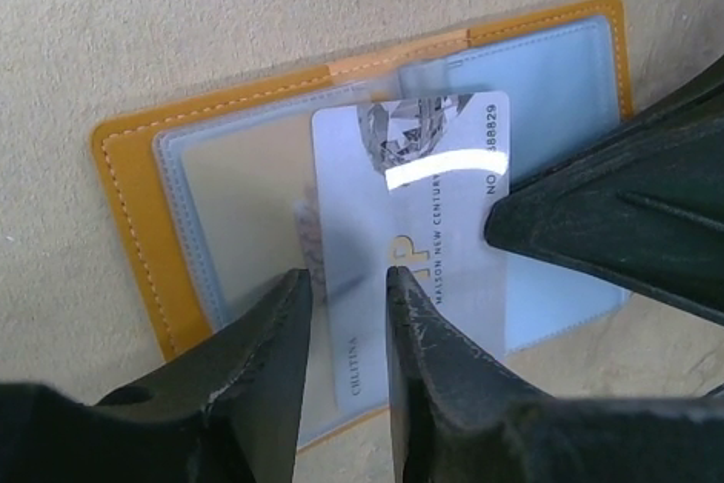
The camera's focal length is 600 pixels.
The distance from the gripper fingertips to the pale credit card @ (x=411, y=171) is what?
0.033 m
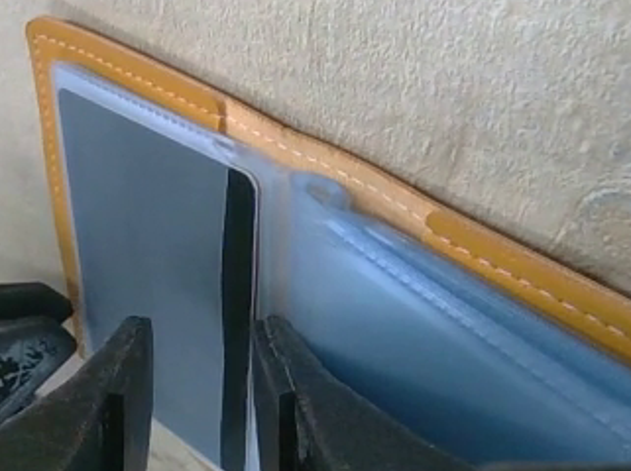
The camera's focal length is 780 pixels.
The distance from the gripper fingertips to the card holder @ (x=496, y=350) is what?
0.060 m
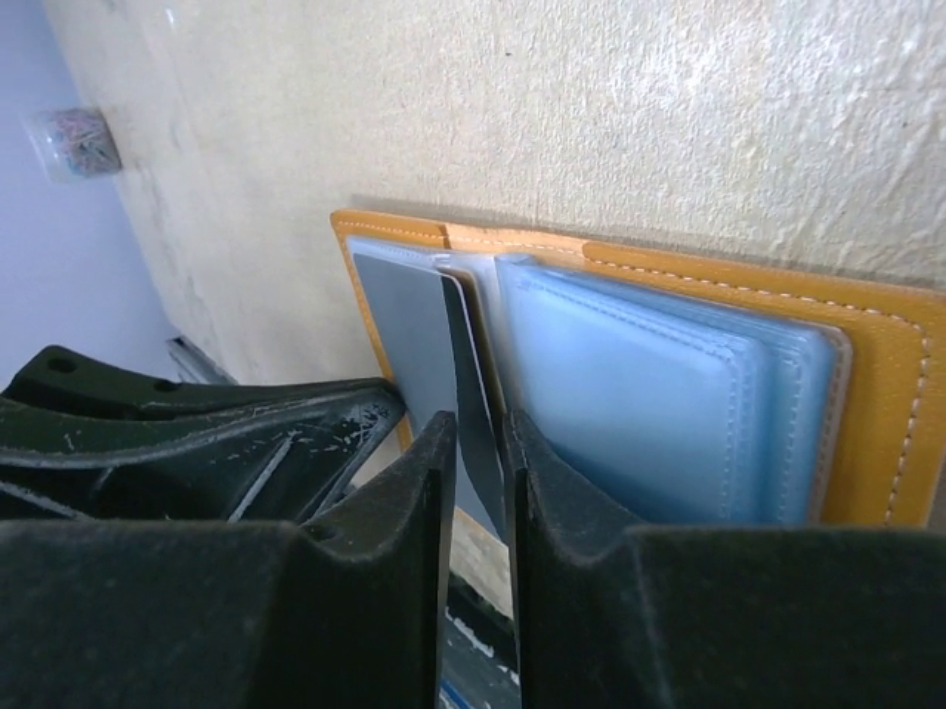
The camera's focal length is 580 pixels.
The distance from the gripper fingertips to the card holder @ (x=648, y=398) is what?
0.053 m
